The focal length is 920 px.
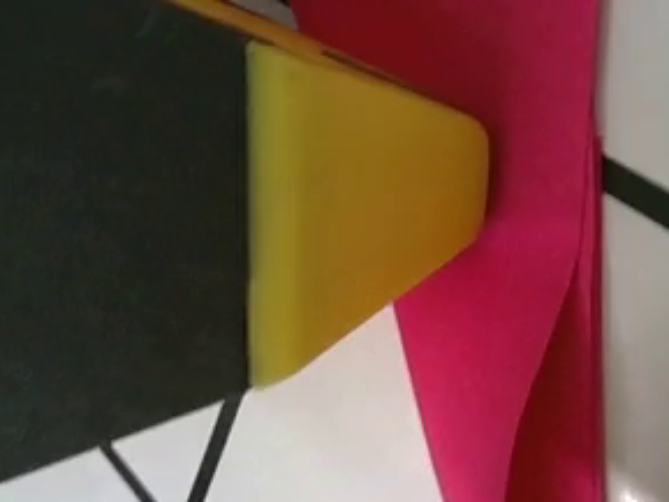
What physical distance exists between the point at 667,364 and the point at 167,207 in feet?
0.192

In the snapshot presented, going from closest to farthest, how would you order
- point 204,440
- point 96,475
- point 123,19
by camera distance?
1. point 123,19
2. point 204,440
3. point 96,475

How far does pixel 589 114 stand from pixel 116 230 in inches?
2.20

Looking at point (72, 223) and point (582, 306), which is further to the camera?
point (582, 306)

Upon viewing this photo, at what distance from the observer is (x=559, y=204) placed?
110 mm

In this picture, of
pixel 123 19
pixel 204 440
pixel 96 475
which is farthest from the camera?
pixel 96 475

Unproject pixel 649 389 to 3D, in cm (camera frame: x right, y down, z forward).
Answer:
(3.6, 1.6, 10.6)

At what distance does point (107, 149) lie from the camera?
0.086 m

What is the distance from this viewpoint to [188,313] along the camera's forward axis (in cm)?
9.1

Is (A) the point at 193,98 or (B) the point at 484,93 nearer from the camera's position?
(A) the point at 193,98

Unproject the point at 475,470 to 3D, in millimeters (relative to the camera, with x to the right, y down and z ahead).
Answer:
(19, 29, 121)

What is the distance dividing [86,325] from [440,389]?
0.174 ft

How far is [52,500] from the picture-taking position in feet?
0.671

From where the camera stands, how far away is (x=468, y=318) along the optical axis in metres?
0.121

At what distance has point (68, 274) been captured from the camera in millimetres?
89

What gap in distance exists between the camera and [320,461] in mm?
144

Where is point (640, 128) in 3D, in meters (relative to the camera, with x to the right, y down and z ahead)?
(0.034, -0.014, 0.105)

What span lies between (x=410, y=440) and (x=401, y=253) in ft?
0.125

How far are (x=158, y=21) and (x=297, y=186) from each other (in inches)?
0.79

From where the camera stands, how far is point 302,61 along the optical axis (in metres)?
0.088

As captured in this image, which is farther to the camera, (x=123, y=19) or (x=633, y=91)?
(x=633, y=91)

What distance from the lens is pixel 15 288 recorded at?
88mm

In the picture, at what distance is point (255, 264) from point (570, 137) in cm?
4.3
